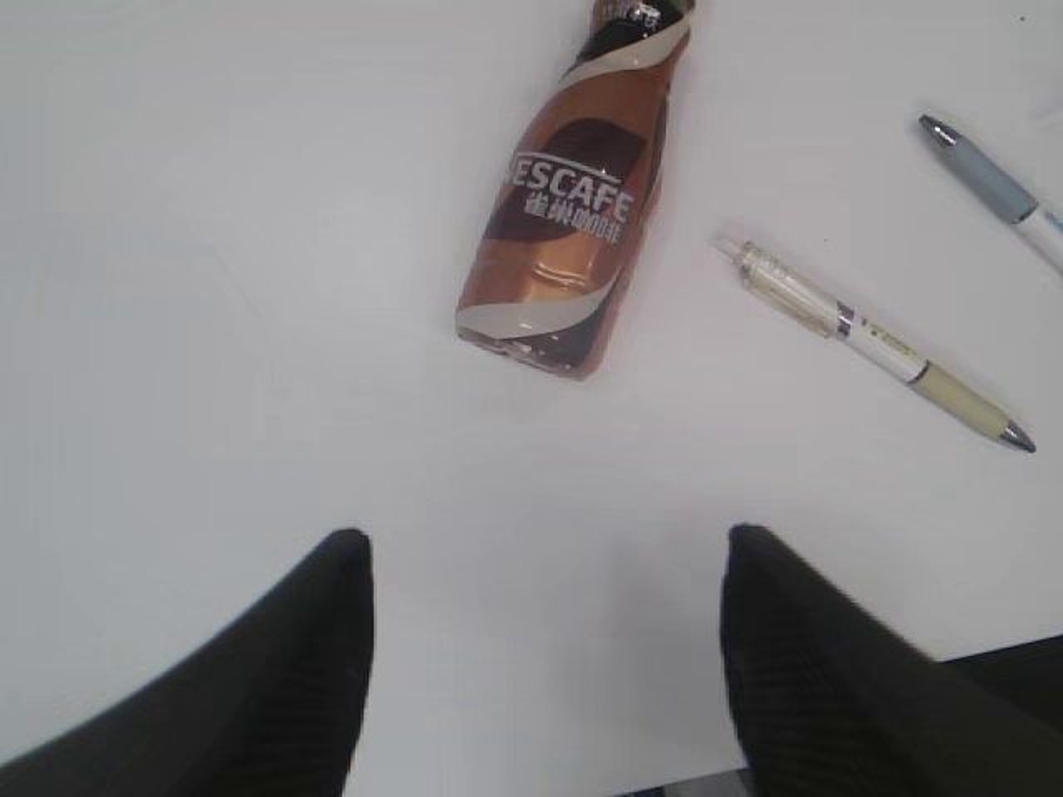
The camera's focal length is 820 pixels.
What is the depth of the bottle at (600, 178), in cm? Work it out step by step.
True size ≈ 5.3 cm
Opposite edges: (517, 149), (655, 198)
Size in the image = sqrt((655 - 517)^2 + (198 - 149)^2) = 146 px
Depth = focal length * true size / size in the image = 820 * 5.3 / 146 = 29.8 cm
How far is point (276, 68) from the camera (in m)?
0.347
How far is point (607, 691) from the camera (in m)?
0.344
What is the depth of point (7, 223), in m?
0.353
